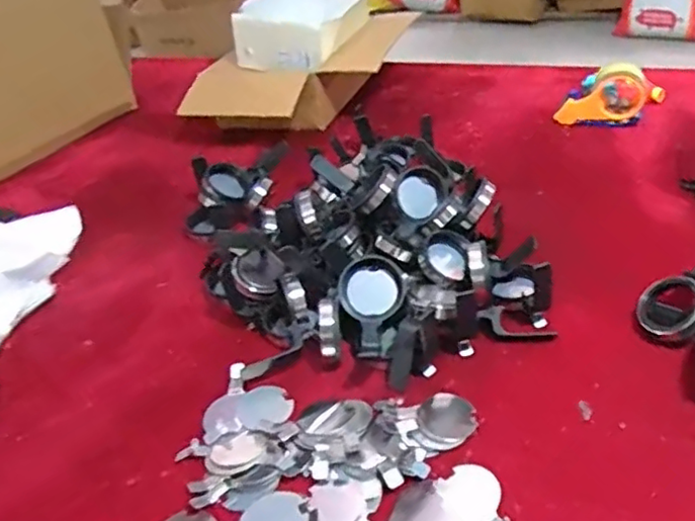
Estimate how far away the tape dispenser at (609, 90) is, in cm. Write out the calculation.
Opposite edges: (565, 99), (665, 97)
Actual size ≈ 18.2 cm
Apparent size = √((665 − 565)² + (99 − 97)²) = 100 px
Focal length ≈ 630 px
Distance = focal length × actual size / apparent size = 630 × 18.2 / 100 = 114.7 cm
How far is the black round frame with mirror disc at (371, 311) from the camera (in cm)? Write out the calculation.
Opposite edges: (373, 254), (372, 359)
Actual size ≈ 11.4 cm
Apparent size = √((373 − 372)² + (359 − 254)²) = 105 px
Distance = focal length × actual size / apparent size = 630 × 11.4 / 105 = 68.4 cm
